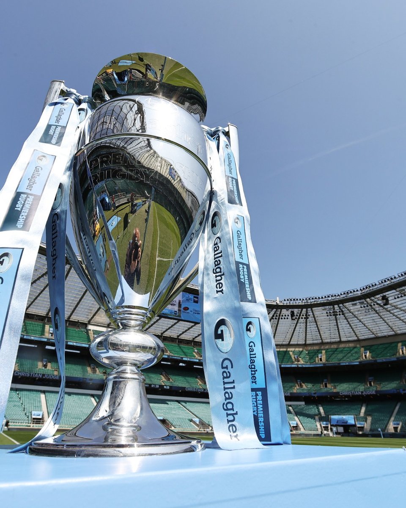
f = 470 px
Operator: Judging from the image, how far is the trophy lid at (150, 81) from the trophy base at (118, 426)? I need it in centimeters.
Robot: Just about 57.9 centimeters.
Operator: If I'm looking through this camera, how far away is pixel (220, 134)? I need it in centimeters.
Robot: It's about 113.4 centimeters away.
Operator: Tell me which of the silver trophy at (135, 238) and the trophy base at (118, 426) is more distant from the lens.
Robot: It's the silver trophy.
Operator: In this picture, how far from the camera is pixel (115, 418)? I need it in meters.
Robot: Somewhere near 0.675 meters.
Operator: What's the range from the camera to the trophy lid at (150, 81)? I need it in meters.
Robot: Depth: 0.832 meters.
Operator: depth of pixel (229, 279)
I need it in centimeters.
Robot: About 90.9 centimeters.
